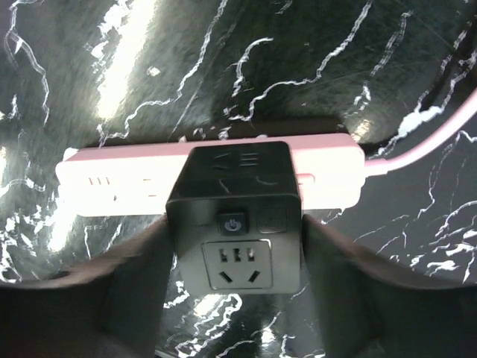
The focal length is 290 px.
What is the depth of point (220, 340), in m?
0.329
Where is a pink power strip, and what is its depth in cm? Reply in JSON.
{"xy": [128, 179], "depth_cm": 19.7}
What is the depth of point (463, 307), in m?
0.043
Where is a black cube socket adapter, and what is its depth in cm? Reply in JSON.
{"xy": [234, 204], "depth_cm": 12.3}
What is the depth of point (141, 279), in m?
0.093
